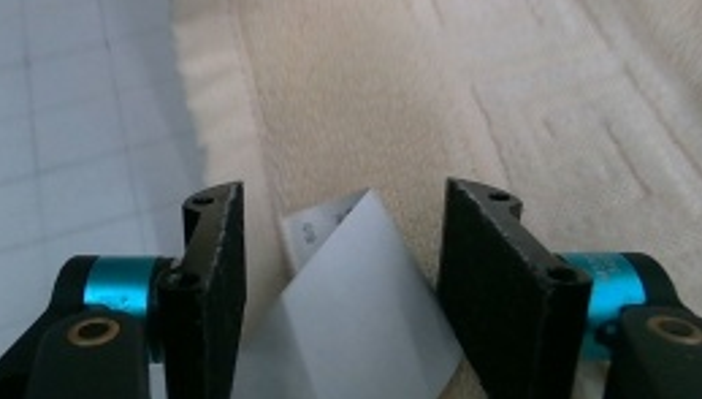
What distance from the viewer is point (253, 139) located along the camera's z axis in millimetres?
148

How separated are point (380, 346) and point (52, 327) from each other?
0.07 meters

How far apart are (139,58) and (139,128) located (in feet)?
0.08

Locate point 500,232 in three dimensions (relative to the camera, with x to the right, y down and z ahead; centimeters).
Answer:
(2.0, 0.5, 8.4)

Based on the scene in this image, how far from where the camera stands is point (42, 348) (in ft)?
0.20

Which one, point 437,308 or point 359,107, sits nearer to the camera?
point 437,308

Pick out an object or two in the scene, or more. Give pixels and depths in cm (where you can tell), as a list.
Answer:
- pale gridded foam mat (6, 115): 15.2 cm
- cream terry towel (578, 58)

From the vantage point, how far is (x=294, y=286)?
0.12 metres

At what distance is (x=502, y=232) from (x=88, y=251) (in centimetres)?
9.7

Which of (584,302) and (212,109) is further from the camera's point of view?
(212,109)

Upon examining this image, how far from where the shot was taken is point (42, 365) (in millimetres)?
58

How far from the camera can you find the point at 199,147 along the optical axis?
0.15 metres

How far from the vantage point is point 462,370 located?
119 millimetres

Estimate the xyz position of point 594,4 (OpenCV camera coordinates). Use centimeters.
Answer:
(6.7, -5.5, 17.4)

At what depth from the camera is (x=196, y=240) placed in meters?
0.08

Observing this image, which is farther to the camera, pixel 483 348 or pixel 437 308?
pixel 437 308

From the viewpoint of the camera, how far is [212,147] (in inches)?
5.80
